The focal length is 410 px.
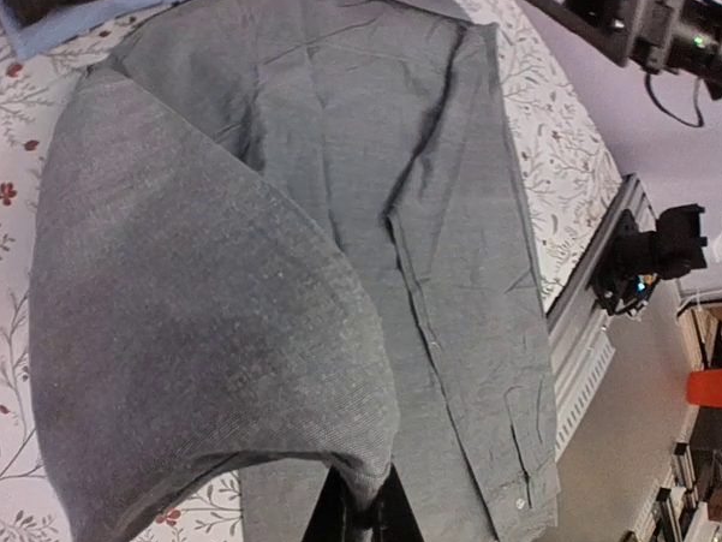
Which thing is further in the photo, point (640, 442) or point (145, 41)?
point (640, 442)

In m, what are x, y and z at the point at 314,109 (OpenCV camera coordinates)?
(-0.039, -0.135, 0.325)

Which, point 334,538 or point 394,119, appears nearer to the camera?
point 334,538

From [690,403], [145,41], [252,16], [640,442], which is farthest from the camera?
[690,403]

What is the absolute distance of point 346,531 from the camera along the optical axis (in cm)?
6.6

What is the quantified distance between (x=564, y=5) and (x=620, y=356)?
498 millimetres

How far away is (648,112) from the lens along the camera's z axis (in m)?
0.529

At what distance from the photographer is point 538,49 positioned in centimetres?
53.2

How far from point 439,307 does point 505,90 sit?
305 mm

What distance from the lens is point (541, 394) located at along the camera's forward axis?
1.300 ft

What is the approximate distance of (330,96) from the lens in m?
0.335

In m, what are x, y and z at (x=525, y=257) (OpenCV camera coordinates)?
(0.177, -0.014, 0.417)

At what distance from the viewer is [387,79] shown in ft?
1.220

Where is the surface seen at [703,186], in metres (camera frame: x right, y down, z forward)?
(0.612, -0.150, 0.545)

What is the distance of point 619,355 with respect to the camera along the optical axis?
0.504 m

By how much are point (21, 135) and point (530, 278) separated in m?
0.484

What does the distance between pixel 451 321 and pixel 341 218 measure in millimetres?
133

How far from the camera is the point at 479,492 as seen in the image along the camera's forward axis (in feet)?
1.122

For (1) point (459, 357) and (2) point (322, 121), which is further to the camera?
(1) point (459, 357)

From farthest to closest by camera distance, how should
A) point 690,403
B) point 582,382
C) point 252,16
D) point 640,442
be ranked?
point 690,403
point 640,442
point 582,382
point 252,16

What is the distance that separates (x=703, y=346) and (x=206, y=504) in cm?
106.1

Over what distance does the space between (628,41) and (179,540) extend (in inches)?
16.88

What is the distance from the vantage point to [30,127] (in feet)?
0.712
